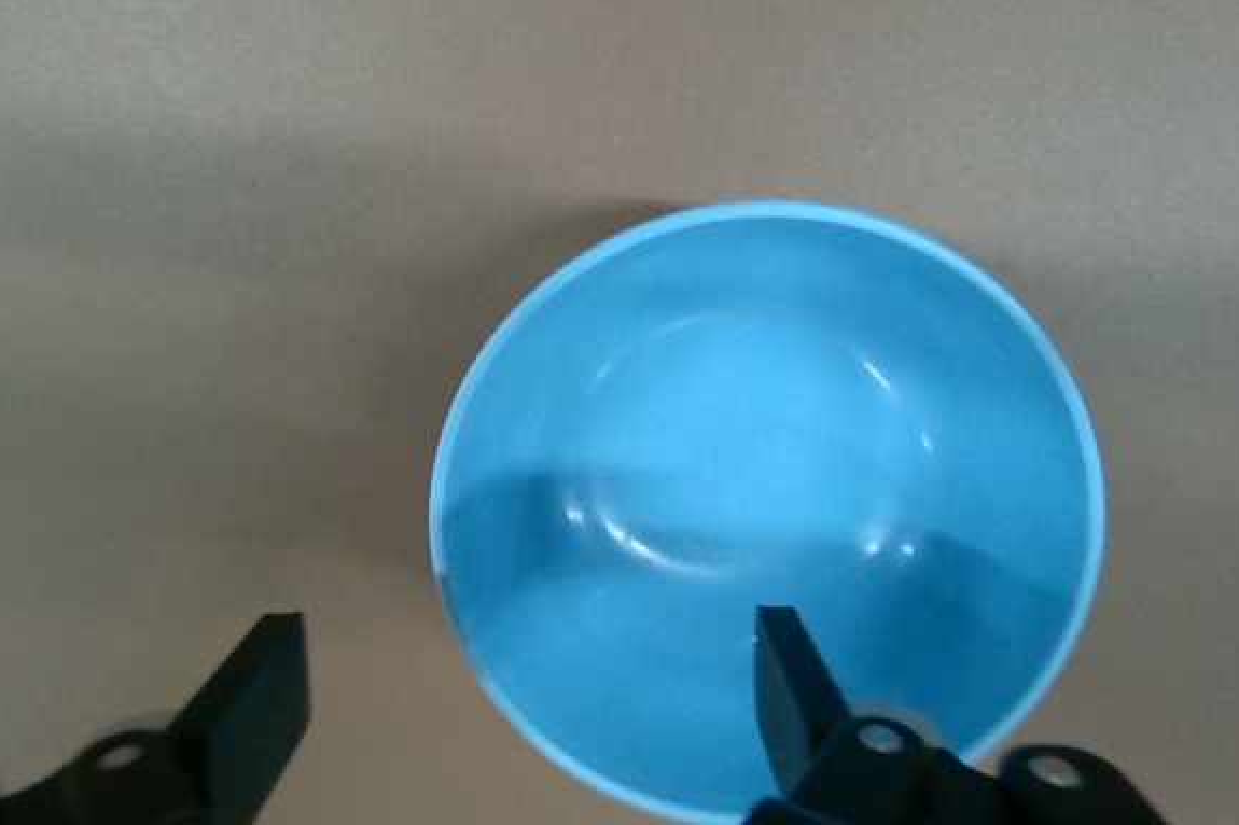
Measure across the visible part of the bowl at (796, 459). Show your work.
Real span ~ 13.2 cm
Edges: (440, 586), (1087, 420)
Span in pixels = sqrt((1087 - 440)**2 + (586 - 420)**2) = 668 px
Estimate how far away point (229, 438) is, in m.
0.23
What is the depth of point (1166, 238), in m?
0.21
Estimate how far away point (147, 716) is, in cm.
24.2
